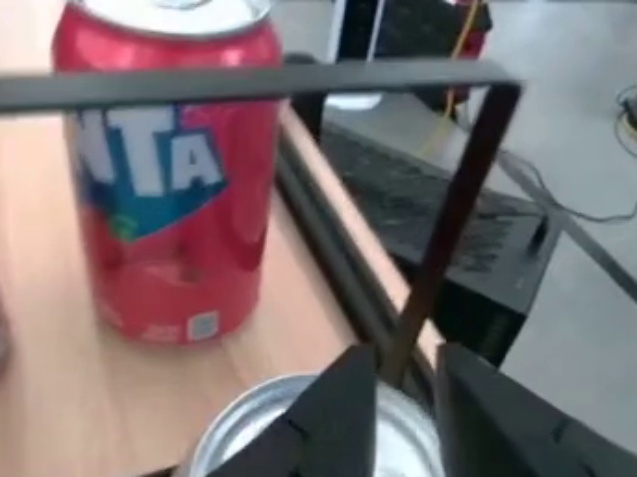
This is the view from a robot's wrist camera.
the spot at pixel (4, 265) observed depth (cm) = 25
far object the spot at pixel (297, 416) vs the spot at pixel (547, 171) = spot at pixel (547, 171)
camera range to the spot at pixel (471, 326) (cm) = 78
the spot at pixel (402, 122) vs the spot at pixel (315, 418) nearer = spot at pixel (315, 418)
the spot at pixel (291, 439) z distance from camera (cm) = 7
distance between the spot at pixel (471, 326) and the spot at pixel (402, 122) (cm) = 150
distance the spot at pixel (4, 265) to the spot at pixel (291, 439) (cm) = 22
